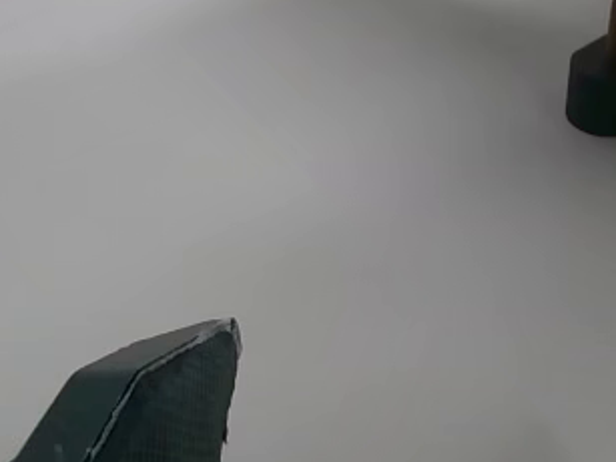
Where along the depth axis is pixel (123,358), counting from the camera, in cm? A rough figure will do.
About 8 cm from the camera.
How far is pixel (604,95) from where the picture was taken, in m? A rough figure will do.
Maybe 0.23 m.
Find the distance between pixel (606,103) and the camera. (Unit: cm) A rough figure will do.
About 23 cm from the camera.
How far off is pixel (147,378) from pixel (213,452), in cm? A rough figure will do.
2 cm or so.
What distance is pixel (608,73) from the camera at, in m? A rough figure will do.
Somewhere near 0.23 m.
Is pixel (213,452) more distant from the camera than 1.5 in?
Yep
